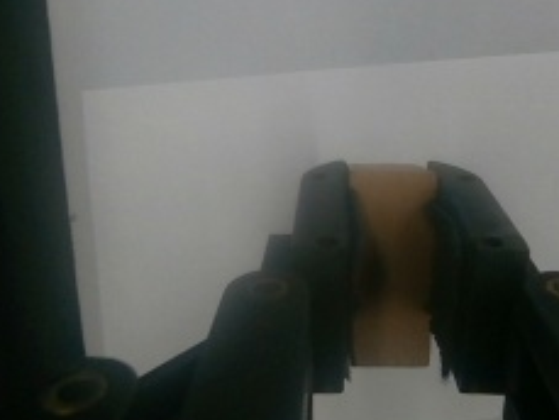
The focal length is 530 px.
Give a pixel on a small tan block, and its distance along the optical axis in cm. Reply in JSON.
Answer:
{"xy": [391, 267], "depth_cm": 10.0}

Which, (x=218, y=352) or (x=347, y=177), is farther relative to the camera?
(x=347, y=177)

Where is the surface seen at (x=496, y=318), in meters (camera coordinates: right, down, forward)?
(0.032, 0.016, 0.076)

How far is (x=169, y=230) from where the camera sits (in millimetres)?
149

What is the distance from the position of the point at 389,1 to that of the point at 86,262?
111mm

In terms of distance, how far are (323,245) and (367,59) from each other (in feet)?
0.27

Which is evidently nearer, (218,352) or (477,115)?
(218,352)

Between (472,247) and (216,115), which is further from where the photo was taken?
(216,115)

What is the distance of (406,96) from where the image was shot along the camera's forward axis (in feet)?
0.48

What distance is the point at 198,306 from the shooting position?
0.15 m

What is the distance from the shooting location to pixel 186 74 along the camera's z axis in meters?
0.15

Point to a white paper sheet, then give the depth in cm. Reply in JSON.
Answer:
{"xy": [194, 203], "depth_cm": 14.9}

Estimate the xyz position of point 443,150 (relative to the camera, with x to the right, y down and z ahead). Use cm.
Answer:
(4.6, -1.7, 14.6)

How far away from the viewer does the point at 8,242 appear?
5.94 inches

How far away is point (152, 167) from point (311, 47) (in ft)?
0.18

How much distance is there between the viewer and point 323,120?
0.15m

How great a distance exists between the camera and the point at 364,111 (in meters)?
0.15

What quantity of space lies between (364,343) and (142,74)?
0.311ft

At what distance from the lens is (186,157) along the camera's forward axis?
0.15m
